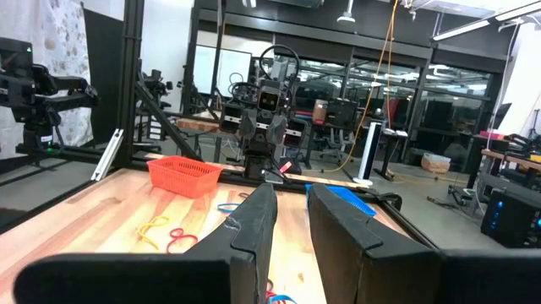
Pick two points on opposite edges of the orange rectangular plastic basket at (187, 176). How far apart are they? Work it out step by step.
Actual size ≈ 16.5 cm
Edges: (148, 165), (215, 185)
Size in the image = √((215 − 148)² + (185 − 165)²) = 70 px
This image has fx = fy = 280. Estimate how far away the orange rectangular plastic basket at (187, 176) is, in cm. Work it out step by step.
Depth = focal length × actual size ÷ size in the image = 280 × 16.5 ÷ 70 = 66.0 cm
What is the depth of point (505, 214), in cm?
270.9
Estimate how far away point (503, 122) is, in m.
3.52
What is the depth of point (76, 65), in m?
2.98
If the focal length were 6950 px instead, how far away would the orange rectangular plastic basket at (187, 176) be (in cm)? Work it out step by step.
Depth = focal length × actual size ÷ size in the image = 6950 × 16.5 ÷ 70 = 1638.2 cm
